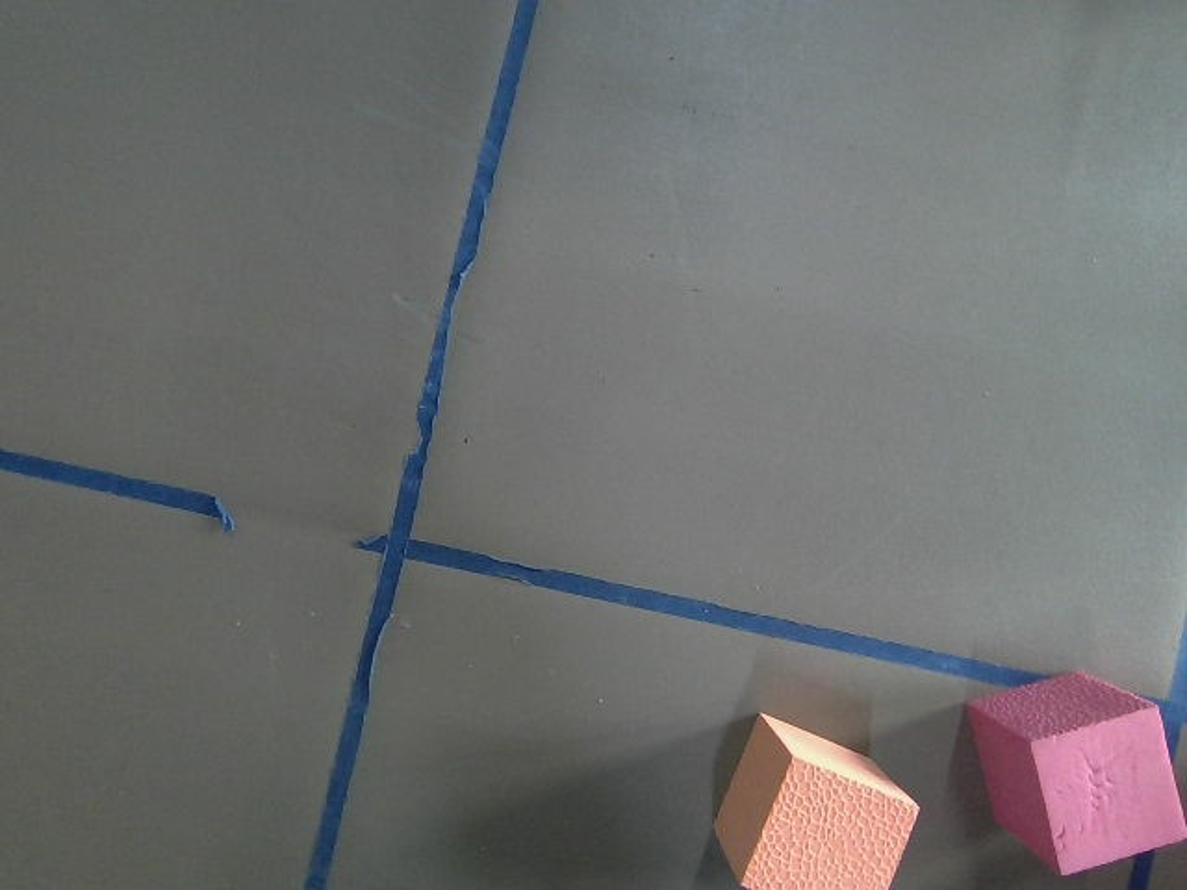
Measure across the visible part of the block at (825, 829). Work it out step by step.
True span ≈ 8.1 cm
Opposite edges: (727, 790), (899, 859)
Span in the image = sqrt((899 - 727)^2 + (859 - 790)^2) = 185 px
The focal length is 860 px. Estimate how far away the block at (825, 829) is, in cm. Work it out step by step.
Distance = focal length * true span / span in the image = 860 * 8.1 / 185 = 37.7 cm
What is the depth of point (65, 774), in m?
0.407
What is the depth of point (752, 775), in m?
0.397
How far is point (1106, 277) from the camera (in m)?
0.432
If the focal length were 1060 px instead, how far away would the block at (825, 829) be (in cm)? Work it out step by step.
Distance = focal length * true span / span in the image = 1060 * 8.1 / 185 = 46.4 cm
